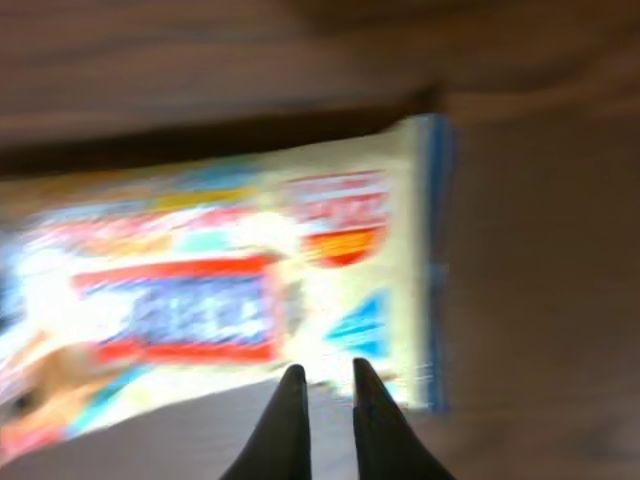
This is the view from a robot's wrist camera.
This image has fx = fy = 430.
Prompt: how about pixel (26, 459), is it farther than 20 in from the camera
Return a boolean.
Response: false

Prompt: Is pixel (96, 370) less than 4 in out from the lens? Return a boolean.
Response: false

Prompt: From where this photo was taken, how far away is pixel (308, 224), in inches? A rough figure will do.
Response: 7 in

Prompt: Estimate depth: pixel (627, 212). (in inches) A rough figure will do.
Response: 8 in

